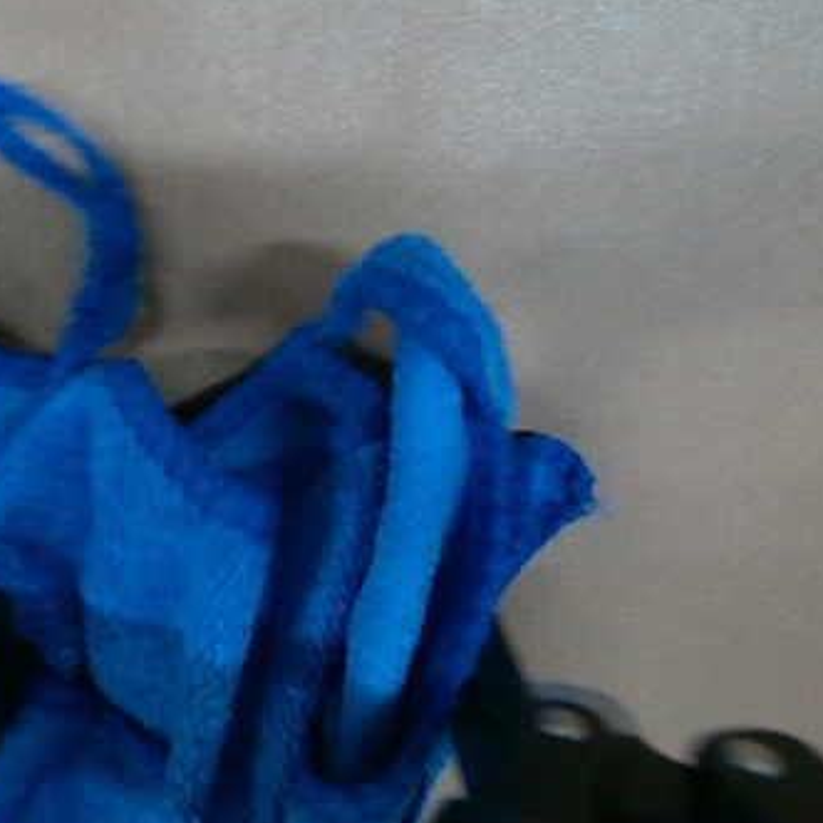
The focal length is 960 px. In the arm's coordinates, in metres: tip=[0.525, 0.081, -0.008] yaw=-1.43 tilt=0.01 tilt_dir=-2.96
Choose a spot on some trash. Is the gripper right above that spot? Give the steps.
Trash: pixel (162, 603)
Where the gripper would land: (225, 620)
Offset right in the image ≈ -0.006 m
Offset up in the image ≈ 0.023 m
Image right, in the arm's axes = (cos(yaw), sin(yaw)) = (cos(-1.43), sin(-1.43)) = (0.140, -0.990)
Image up, in the arm's axes = (-sin(yaw), cos(yaw)) = (0.990, 0.140)
Move = offset right × image right + offset up × image up = -0.006 × (0.140, -0.990) + 0.023 × (0.990, 0.140) = (0.022, 0.009) m
Target = tip + move = (0.525, 0.081) + (0.022, 0.009) = (0.547, 0.090) m
Length of the move = √(0.022² + 0.009²) = 0.024 m
Lined up (within 0.02 m)? 0.024 ≥ 0.02, so no
